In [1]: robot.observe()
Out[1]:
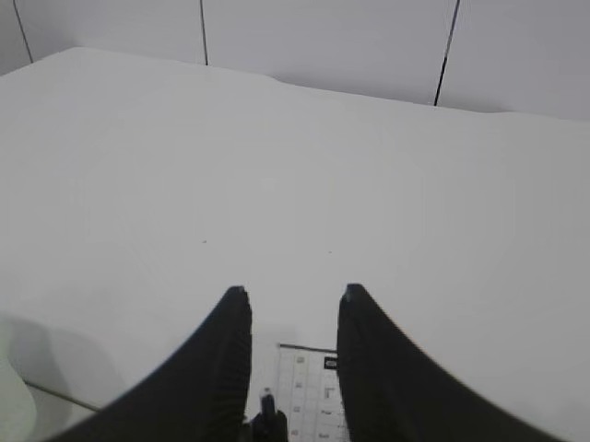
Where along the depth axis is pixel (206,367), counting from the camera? 79 mm
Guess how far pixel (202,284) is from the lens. 385 mm
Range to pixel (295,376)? 158 mm
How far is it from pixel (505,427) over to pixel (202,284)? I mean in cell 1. 344 mm
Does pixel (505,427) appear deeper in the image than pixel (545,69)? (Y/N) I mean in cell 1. N
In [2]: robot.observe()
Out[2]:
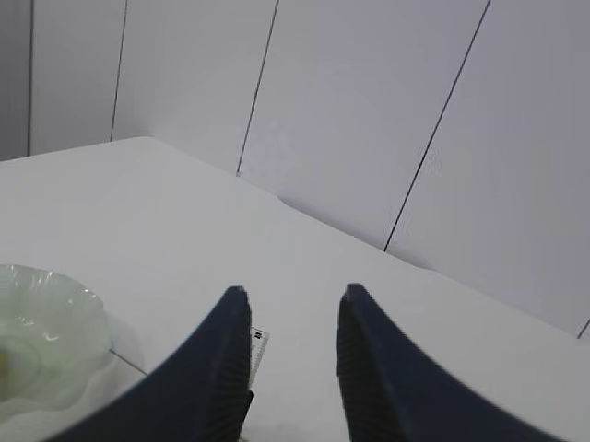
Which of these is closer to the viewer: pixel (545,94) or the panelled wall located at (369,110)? Pixel (545,94)
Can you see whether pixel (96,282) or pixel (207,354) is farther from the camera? Pixel (96,282)
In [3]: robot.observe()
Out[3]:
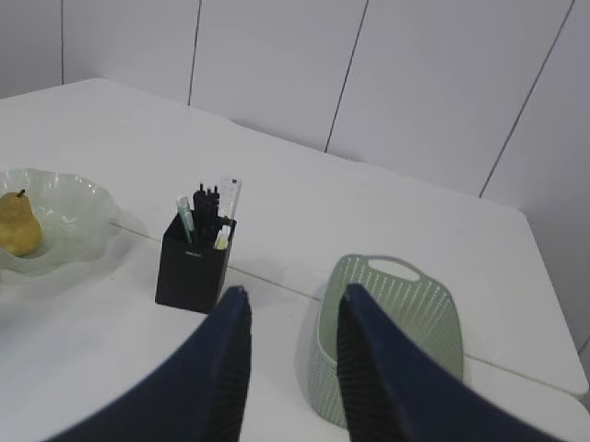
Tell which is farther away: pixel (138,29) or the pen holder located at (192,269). Pixel (138,29)
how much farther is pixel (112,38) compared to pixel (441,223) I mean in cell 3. 313 mm
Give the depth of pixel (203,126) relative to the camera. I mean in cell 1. 620 mm
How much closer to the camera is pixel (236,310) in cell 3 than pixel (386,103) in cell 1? 585 mm
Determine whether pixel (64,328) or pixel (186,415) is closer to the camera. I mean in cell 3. Pixel (186,415)
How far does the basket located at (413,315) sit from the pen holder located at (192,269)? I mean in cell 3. 295 mm
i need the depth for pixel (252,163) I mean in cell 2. 1084 mm
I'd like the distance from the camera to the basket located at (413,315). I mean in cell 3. 602 mm
